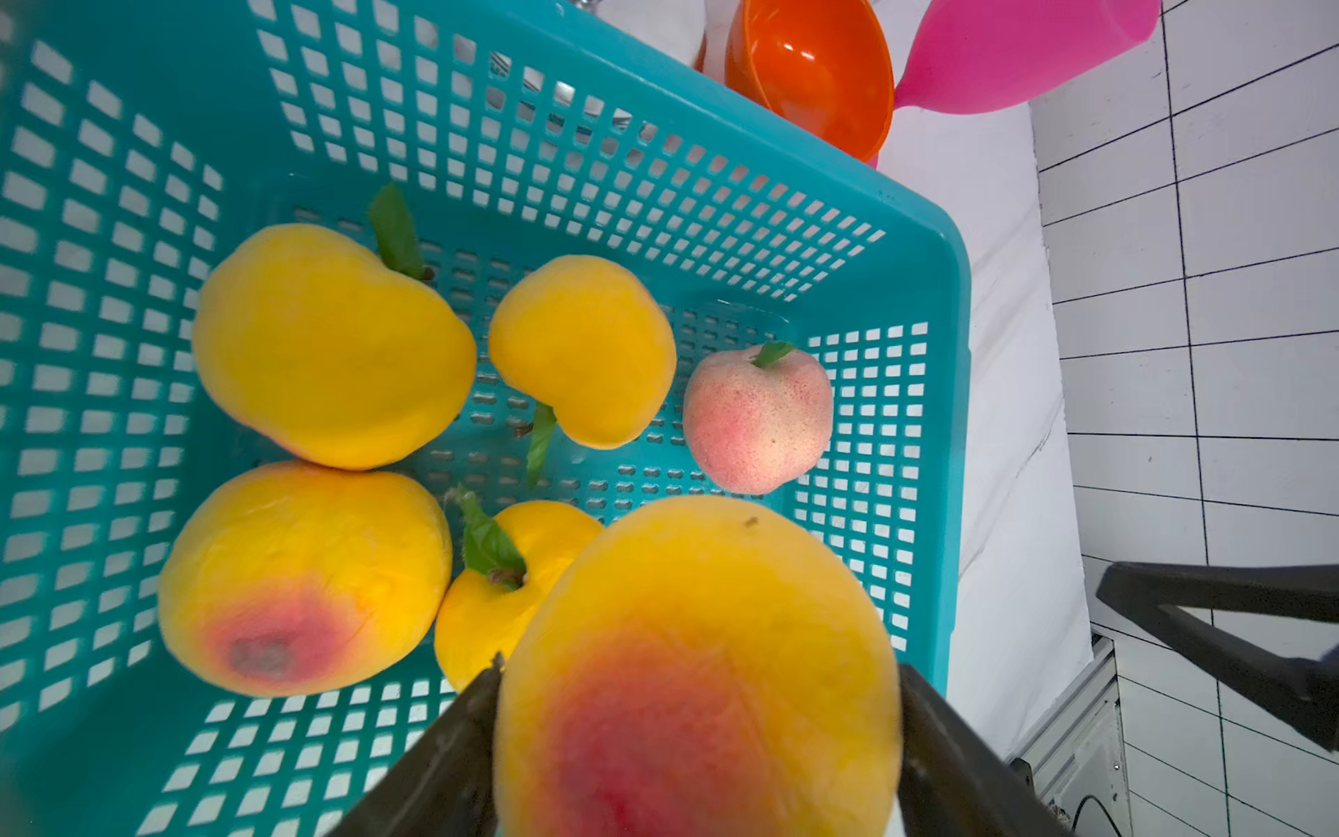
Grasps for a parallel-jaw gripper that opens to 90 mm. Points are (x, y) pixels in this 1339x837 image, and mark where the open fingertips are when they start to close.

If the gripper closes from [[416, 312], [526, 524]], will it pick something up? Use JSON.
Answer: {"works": false, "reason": "misses"}

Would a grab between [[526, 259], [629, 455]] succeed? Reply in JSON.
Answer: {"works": true}

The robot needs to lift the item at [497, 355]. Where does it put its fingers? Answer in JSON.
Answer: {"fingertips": [[552, 250], [615, 462]]}

